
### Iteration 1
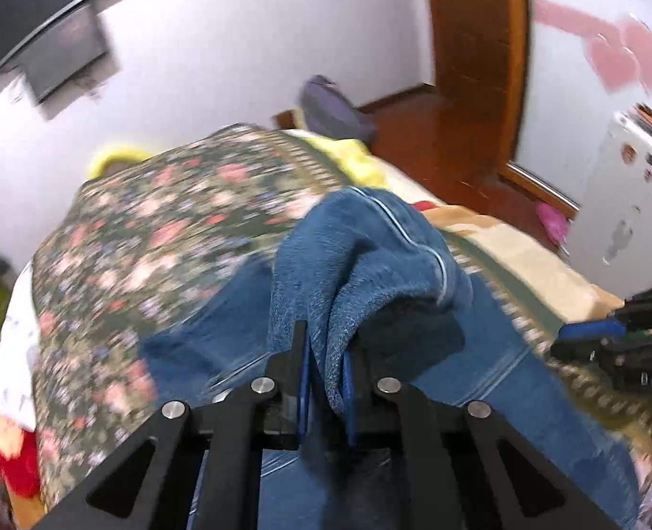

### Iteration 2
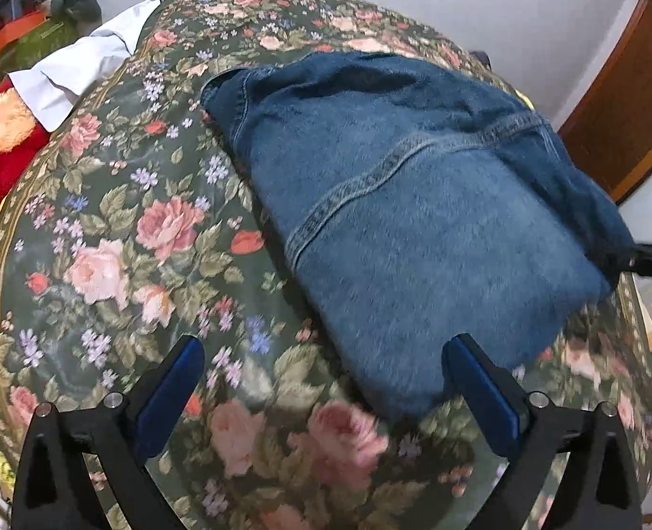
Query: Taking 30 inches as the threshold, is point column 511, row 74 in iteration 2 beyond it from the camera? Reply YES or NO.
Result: YES.
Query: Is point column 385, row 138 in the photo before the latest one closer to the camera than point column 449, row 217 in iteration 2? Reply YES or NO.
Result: NO.
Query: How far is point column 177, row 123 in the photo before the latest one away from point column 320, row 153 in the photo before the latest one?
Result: 43.1 inches.
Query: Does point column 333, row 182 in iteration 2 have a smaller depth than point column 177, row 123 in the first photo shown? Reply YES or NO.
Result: YES.
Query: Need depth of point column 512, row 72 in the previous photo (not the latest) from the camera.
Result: 30.3 inches.
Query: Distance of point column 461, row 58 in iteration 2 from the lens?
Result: 16.6 inches.
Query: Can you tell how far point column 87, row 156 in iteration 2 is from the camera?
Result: 8.1 inches.
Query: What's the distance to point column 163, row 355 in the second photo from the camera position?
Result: 7.5 inches.
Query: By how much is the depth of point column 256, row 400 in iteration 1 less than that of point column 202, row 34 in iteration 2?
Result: 10.9 inches.
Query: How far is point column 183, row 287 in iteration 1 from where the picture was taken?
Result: 12.7 inches.
